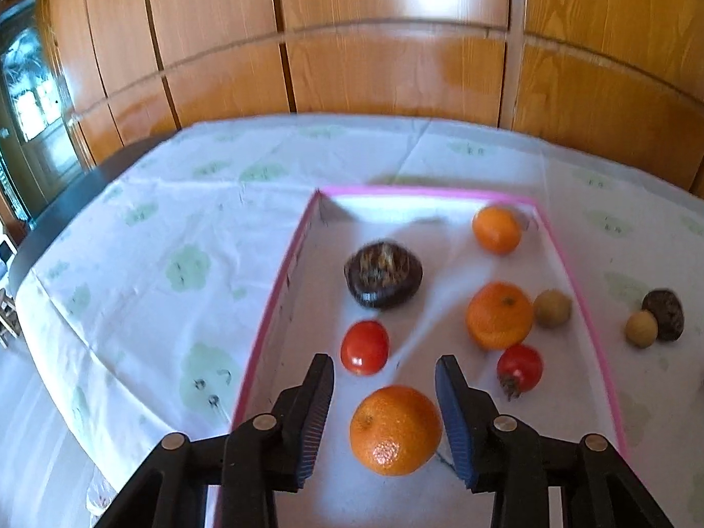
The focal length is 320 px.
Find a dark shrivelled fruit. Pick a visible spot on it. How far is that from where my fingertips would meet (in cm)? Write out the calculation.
Where the fingertips would meet: at (381, 361), depth ≈ 13.1 cm
Dark shrivelled fruit: at (383, 275), depth ≈ 18.6 cm
Forward = object depth − fingertip depth = 18.6 − 13.1 = 5.5 cm
Right of the fingertips ≈ 0.1 cm
Down from the fingertips ≈ -3.7 cm
Straight-line distance = √(forward² + right² + down²) = √(5.5² + 0.1² + (-3.7)²) = 6.6 cm
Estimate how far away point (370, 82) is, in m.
0.437
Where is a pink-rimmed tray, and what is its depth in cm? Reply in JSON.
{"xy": [358, 526], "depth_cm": 11.3}
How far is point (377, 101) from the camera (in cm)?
46.1
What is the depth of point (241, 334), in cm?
19.1
